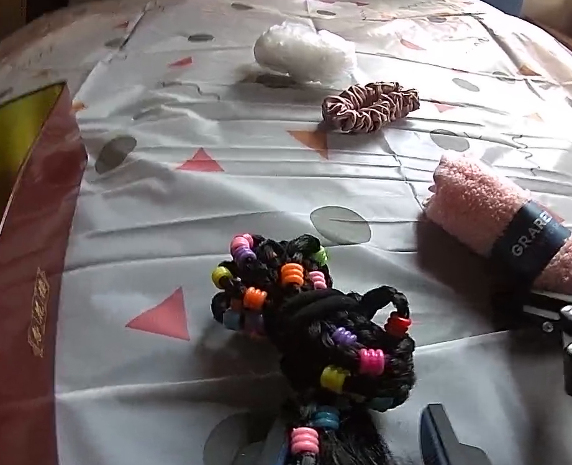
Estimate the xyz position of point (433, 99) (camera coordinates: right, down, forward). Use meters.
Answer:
(0.122, -0.123, 0.308)

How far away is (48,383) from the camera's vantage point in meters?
0.114

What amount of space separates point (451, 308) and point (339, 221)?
0.068m

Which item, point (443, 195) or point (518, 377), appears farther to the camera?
point (443, 195)

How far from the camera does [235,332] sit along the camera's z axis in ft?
0.459

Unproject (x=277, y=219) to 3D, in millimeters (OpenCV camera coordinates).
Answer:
(-4, -6, 184)

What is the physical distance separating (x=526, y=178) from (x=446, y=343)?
17.2cm

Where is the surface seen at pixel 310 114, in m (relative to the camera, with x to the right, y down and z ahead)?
(0.015, -0.084, 0.261)

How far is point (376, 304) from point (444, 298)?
0.206ft

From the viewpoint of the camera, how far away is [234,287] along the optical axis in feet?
0.406

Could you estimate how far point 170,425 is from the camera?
11.3cm

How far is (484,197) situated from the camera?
0.160m

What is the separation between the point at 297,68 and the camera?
27.7 centimetres

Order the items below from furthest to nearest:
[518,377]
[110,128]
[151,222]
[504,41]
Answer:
[504,41] > [110,128] > [151,222] > [518,377]

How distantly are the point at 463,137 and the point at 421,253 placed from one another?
0.141m

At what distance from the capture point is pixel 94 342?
133mm

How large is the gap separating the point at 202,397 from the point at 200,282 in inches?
1.96

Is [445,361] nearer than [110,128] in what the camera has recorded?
Yes

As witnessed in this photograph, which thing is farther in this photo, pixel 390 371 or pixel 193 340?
pixel 193 340

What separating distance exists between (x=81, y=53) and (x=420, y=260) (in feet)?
1.436

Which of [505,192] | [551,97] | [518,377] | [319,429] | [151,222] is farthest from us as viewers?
[551,97]

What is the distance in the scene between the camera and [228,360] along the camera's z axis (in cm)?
13.1

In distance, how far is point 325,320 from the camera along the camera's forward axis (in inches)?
4.19
